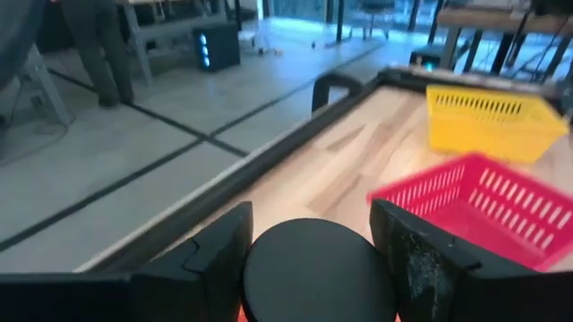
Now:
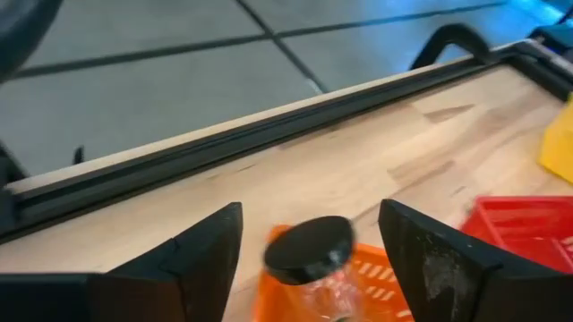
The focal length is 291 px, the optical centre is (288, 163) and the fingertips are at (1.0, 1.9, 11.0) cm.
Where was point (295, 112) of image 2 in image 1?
[218, 184]
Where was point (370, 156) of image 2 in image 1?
[287, 200]
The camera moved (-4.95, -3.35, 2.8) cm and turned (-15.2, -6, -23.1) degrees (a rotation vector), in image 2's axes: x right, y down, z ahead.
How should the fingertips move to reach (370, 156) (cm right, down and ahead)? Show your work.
Same point in image 1: (287, 200)
Lens distortion: small
Corrected for the turn = (287, 200) rotated by (15.2, 6, 23.1) degrees = (318, 127)
Parallax in x = 318 − 370 = -52 px
Pixels from centre = 318 − 288 = 30 px
Depth = (focal length × move right − pixels from centre × move ahead) / parallax = (291 × (-4.95) − 30 × 2.8) / (-52) = (-1440.45 − 84) / (-52) = -1524.45 / (-52) = 29.3 cm
Right of the camera = (x − centre x) × depth / focal length = (370 − 288) × 29.3 / 291 = 8.3 cm
Down from the camera = (y − centre y) × depth / focal length = (156 − 163) × 29.3 / 291 = -0.7 cm
From the fingertips = (right, down, depth) − fingertips = (8.3, -0.7, 29.3) − (1.0, 1.9, 11.0) = (7.3, -2.6, 18.3) cm
Would the fingertips close on that exact spot? no
